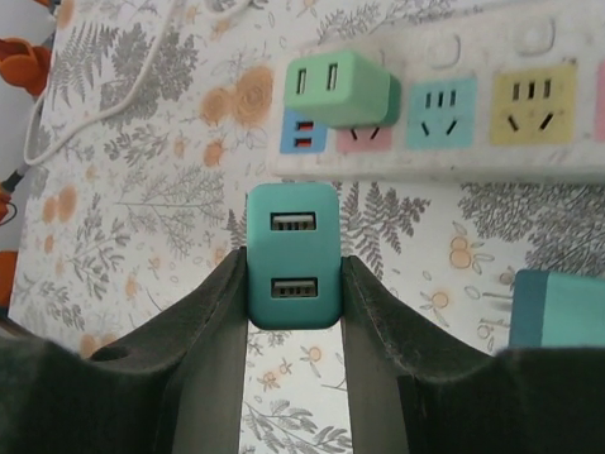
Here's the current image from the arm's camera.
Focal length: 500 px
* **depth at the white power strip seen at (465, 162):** 22.8 centimeters
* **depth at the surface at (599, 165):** 19.3 centimeters
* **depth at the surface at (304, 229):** 13.5 centimeters
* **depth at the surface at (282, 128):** 30.1 centimeters
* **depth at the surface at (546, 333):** 20.4 centimeters
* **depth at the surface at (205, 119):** 39.6 centimeters
